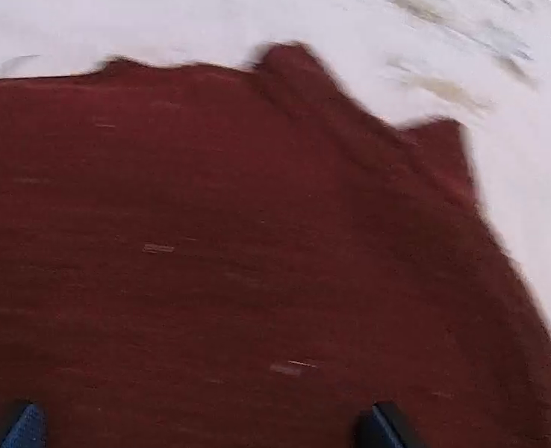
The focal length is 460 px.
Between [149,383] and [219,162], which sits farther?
[219,162]

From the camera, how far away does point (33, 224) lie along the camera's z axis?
0.14m

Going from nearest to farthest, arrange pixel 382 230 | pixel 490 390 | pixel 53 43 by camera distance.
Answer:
pixel 490 390 < pixel 382 230 < pixel 53 43

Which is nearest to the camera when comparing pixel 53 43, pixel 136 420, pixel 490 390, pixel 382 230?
pixel 136 420

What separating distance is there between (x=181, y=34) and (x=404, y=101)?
142 millimetres

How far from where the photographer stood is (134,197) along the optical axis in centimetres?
15.2

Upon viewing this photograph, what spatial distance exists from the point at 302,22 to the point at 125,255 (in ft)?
0.80

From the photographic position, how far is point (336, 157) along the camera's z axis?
0.583 feet

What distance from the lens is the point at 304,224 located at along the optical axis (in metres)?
0.16

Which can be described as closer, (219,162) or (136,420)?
(136,420)

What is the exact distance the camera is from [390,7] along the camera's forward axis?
0.37m

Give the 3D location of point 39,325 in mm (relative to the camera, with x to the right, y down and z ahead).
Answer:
(-69, 29, 120)

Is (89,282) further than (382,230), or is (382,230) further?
(382,230)

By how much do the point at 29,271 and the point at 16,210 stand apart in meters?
0.03

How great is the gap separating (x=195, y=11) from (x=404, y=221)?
22.3 cm

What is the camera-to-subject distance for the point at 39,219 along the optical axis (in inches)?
5.56

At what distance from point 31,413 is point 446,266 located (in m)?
0.14

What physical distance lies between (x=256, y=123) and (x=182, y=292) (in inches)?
3.21

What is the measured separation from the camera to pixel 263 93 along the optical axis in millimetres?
196

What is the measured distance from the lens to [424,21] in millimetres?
372

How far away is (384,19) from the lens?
350 mm

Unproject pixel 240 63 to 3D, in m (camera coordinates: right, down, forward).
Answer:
(-0.018, -0.093, 0.257)

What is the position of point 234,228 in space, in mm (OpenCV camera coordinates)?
(-13, 1, 151)
